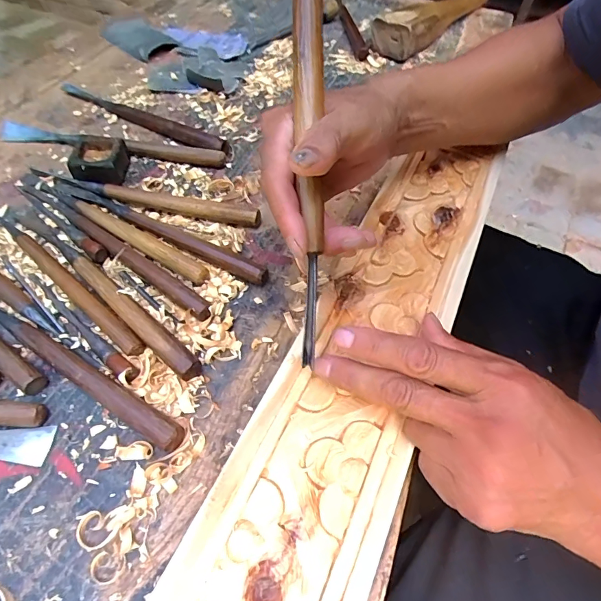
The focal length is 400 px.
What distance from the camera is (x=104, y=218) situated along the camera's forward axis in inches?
14.65

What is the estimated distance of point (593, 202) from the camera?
1141mm

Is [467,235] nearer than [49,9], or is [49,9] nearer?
[467,235]

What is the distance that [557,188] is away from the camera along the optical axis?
3.848 ft

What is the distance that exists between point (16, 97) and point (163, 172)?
239 mm

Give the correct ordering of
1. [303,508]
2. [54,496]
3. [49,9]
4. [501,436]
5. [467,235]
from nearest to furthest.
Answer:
[501,436]
[303,508]
[54,496]
[467,235]
[49,9]

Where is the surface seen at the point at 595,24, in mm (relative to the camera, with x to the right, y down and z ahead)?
(231, -216, 316)

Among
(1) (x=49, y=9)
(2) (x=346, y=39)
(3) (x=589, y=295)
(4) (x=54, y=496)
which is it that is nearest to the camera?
(4) (x=54, y=496)

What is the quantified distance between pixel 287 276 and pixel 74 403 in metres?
0.188

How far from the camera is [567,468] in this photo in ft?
0.661

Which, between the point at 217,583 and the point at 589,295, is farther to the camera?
the point at 589,295

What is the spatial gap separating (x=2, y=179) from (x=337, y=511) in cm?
45.5

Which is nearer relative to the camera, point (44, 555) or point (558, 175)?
point (44, 555)

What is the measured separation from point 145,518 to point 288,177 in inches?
8.76

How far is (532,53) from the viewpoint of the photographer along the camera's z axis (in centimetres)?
35.8

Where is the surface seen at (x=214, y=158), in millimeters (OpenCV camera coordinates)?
(-92, -152, 431)

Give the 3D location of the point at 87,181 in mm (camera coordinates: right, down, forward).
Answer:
(-212, -119, 402)

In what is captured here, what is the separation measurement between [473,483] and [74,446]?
24.6 cm

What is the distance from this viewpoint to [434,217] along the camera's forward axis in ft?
1.186

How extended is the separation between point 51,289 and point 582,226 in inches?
48.21

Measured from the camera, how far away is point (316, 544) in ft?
0.701

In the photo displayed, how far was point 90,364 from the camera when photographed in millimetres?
294

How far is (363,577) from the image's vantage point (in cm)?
20.8
